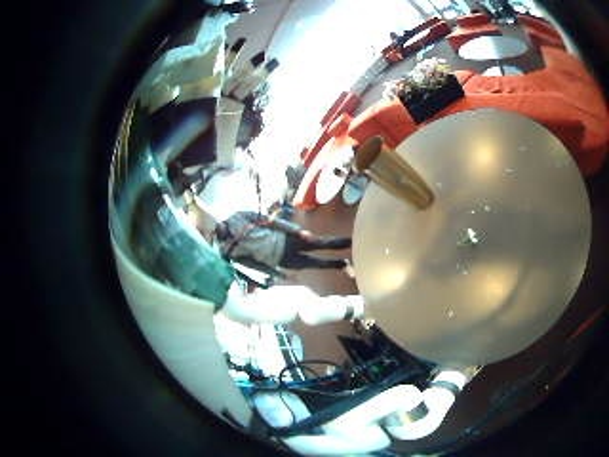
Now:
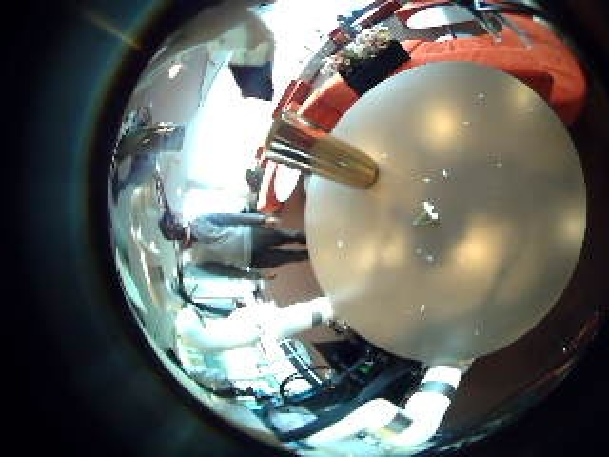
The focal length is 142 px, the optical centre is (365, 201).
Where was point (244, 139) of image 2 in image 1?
[291, 138]
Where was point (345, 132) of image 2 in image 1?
[405, 156]
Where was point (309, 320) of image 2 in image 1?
[342, 313]
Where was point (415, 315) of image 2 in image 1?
[442, 320]
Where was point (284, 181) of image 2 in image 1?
[327, 186]
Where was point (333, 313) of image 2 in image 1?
[364, 310]
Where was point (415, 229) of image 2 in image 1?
[458, 248]
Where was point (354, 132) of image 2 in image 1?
[414, 158]
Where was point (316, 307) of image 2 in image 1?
[350, 302]
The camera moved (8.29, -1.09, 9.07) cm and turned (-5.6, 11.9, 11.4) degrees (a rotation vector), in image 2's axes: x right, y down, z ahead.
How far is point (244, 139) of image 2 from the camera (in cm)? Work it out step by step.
Same point in image 1: (291, 138)
Lens distortion: too large to triangulate
Depth: about 323.6 cm
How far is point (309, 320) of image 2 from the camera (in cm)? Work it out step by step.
Same point in image 1: (342, 313)
Lens distortion: too large to triangulate
Depth: about 35.8 cm
